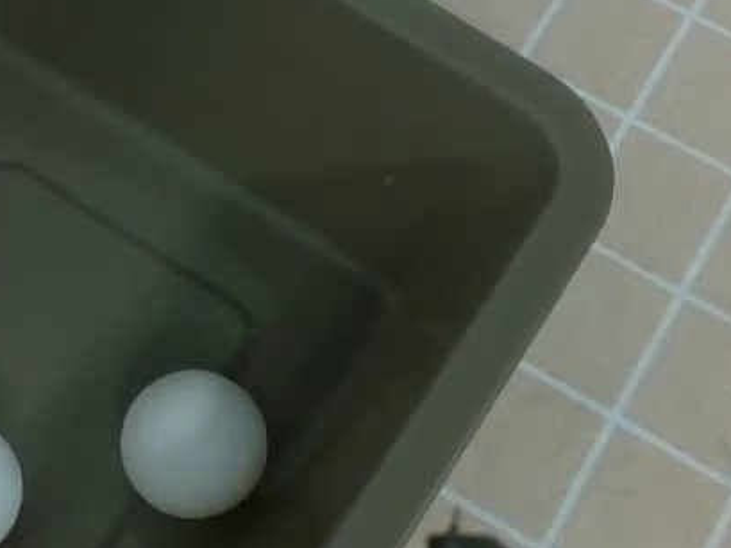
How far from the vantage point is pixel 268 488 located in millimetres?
457

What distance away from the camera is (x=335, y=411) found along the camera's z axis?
0.470 m

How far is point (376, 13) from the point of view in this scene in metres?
0.424

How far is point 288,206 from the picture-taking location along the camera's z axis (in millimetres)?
491

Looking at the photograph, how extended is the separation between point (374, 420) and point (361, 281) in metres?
0.077

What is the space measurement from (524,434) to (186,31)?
0.502 ft

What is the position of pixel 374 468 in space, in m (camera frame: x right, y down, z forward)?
(0.002, 0.045, 0.377)

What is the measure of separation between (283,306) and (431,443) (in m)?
0.118

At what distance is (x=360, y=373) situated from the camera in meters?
0.476

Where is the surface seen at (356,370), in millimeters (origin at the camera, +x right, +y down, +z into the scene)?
(-3, 28, 478)

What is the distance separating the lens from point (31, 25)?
49.4 centimetres

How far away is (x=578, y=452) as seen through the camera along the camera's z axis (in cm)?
48.1

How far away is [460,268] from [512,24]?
0.404 ft

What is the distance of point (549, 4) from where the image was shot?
548 mm

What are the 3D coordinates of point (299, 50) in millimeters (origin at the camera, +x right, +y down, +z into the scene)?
(-18, -62, 444)

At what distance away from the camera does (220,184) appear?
496 mm

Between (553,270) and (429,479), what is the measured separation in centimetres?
6.3

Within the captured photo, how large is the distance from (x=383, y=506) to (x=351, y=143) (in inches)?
5.06
